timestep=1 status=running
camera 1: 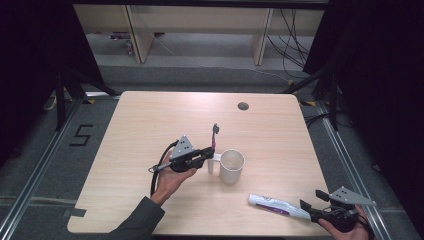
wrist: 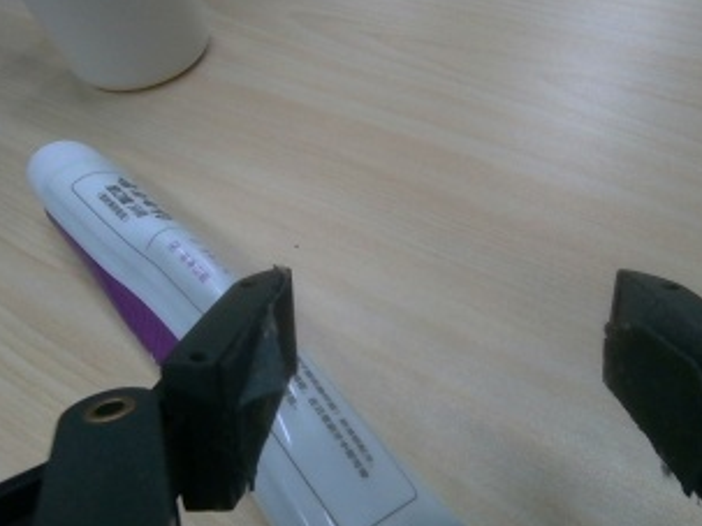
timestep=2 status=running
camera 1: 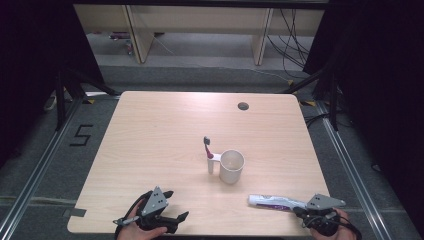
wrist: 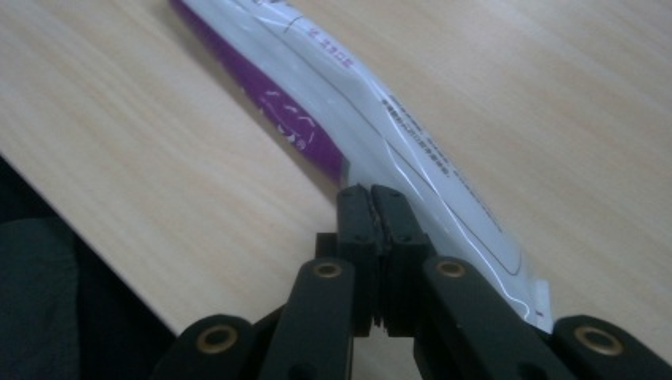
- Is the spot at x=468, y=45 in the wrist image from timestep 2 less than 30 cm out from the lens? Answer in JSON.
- {"value": true}
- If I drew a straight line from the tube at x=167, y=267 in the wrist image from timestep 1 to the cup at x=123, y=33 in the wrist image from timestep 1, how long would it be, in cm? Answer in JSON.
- {"value_cm": 14.1}
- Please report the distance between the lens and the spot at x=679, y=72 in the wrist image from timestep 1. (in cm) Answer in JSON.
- {"value_cm": 20.3}
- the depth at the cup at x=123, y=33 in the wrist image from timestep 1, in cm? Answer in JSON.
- {"value_cm": 23.5}
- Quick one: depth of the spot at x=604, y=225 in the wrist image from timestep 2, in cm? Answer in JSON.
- {"value_cm": 12.9}
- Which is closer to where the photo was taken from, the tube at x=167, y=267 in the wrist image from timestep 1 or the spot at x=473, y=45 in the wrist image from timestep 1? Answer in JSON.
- {"value": "tube at x=167, y=267 in the wrist image from timestep 1"}
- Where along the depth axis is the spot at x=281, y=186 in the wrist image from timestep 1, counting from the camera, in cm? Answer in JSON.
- {"value_cm": 20.4}
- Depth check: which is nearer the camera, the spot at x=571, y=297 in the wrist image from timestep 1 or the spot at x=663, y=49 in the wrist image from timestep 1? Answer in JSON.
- {"value": "spot at x=571, y=297 in the wrist image from timestep 1"}
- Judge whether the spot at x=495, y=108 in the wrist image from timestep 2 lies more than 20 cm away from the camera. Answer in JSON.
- {"value": false}
